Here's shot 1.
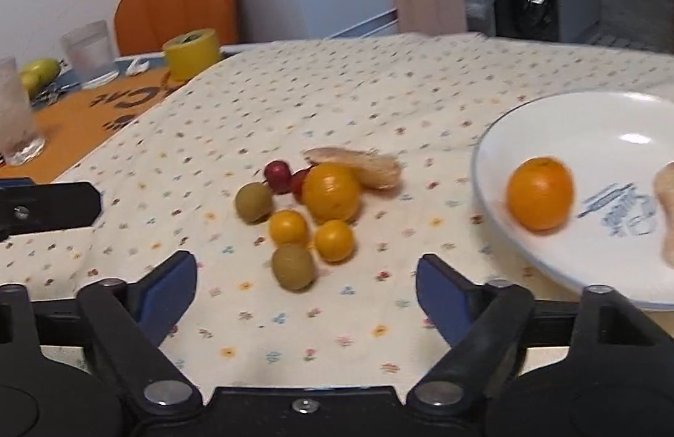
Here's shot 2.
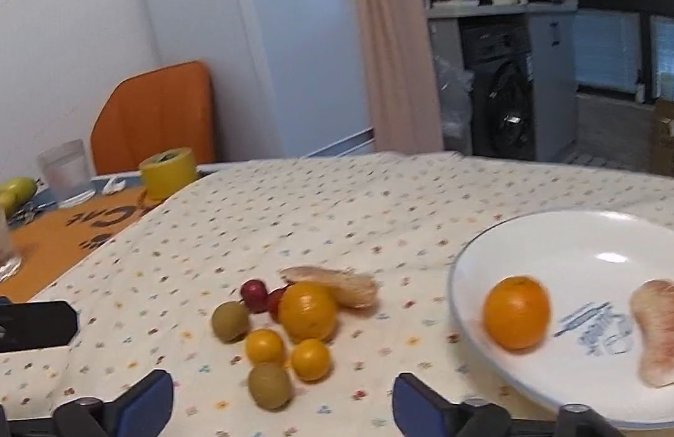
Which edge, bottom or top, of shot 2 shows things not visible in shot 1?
top

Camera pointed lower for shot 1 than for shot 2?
yes

